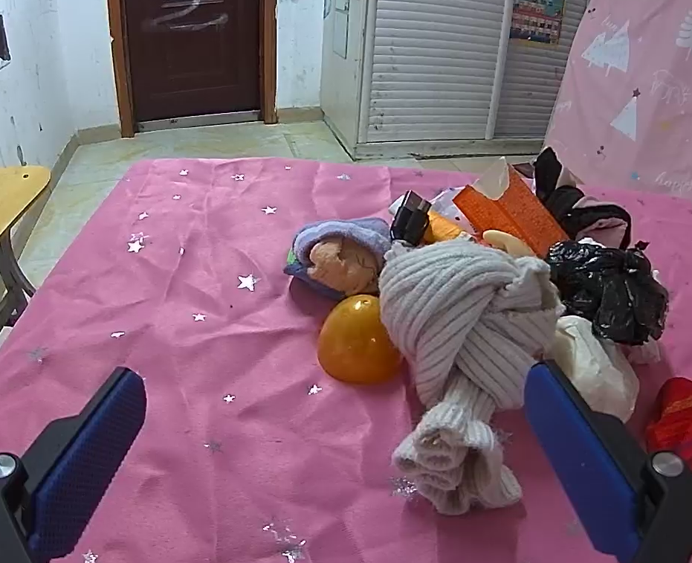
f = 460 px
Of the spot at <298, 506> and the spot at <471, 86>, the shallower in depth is the spot at <298, 506>.
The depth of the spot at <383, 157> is 2160 millimetres.
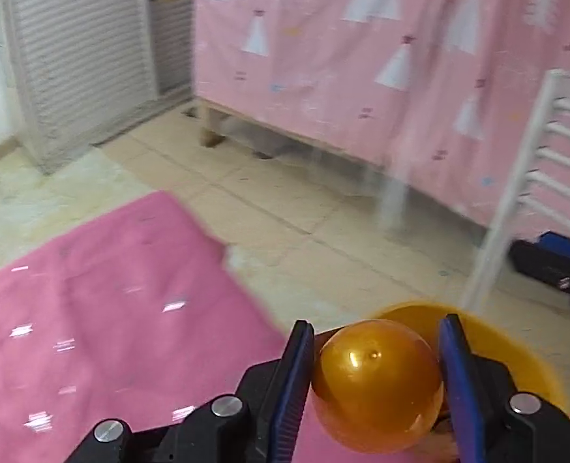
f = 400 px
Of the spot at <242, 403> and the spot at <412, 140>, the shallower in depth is the spot at <242, 403>.
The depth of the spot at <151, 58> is 1965 millimetres.
